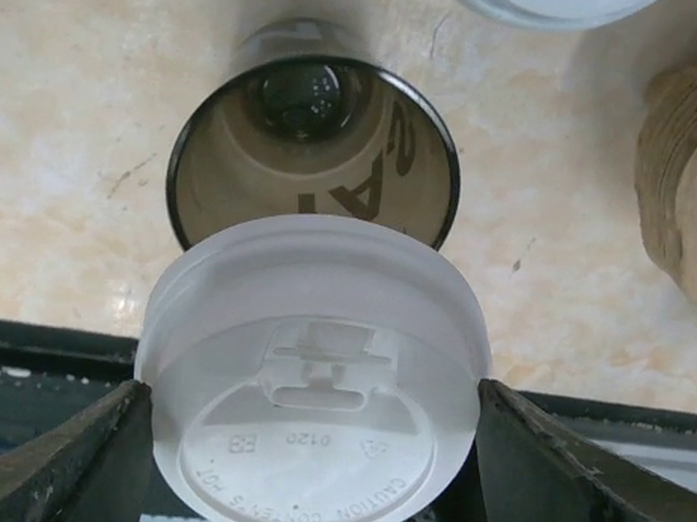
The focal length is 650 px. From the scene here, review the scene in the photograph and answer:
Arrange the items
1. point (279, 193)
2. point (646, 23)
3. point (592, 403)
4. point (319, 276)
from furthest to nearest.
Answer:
1. point (592, 403)
2. point (646, 23)
3. point (279, 193)
4. point (319, 276)

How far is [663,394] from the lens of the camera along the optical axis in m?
0.413

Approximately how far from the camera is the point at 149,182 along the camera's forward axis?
29.3cm

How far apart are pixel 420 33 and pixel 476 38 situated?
0.023 meters

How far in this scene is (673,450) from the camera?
0.447m

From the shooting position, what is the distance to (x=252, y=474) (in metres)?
0.149

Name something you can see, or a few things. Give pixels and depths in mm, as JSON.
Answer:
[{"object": "loose flat white round lid", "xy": [313, 378], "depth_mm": 133}, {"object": "larger black lidless cup", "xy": [310, 139], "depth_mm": 277}]

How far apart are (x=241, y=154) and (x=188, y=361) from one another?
0.131 meters

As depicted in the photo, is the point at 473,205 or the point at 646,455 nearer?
the point at 473,205

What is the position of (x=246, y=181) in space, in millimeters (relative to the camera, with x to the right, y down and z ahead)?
(-38, -29, 242)

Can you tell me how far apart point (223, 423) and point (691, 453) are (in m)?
0.423

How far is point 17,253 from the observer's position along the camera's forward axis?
0.306 m

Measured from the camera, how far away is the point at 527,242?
33.3cm

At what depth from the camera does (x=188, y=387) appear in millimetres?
132

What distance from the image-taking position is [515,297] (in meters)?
0.353

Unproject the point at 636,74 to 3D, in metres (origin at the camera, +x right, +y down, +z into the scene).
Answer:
(0.124, -0.080, 0.288)

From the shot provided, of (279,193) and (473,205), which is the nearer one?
(279,193)

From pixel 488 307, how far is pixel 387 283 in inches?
9.22
